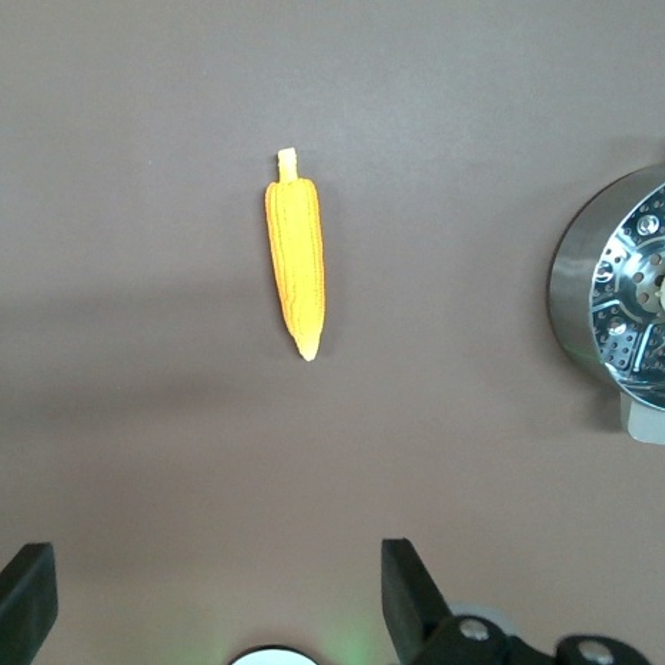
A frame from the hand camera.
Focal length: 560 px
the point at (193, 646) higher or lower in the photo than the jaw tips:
lower
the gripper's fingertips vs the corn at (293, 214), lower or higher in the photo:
lower
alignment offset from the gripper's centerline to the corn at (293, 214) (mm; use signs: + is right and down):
+49, -142
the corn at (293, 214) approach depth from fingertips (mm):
382
